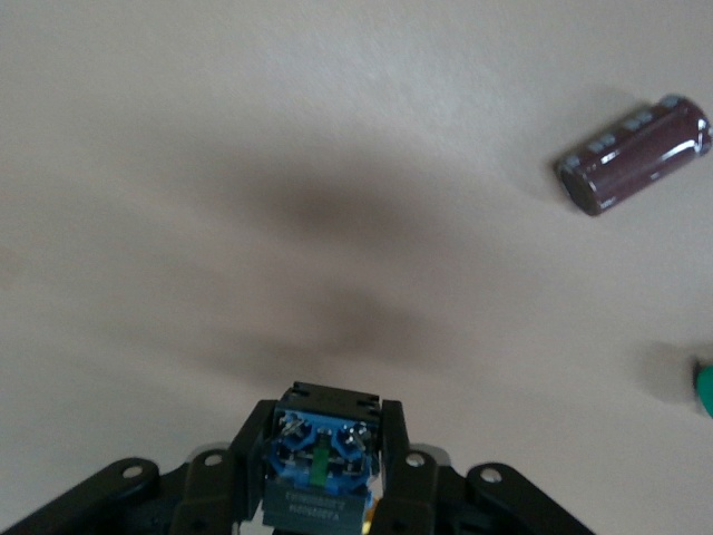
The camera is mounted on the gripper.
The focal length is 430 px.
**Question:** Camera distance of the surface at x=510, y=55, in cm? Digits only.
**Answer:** 19.0

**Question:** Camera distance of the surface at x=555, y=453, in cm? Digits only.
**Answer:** 25.2

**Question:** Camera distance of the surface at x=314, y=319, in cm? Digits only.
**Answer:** 23.0

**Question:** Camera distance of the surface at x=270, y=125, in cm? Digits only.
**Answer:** 20.1

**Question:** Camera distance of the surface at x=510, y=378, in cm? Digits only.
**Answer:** 23.8

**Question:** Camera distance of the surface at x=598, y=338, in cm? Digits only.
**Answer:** 22.9

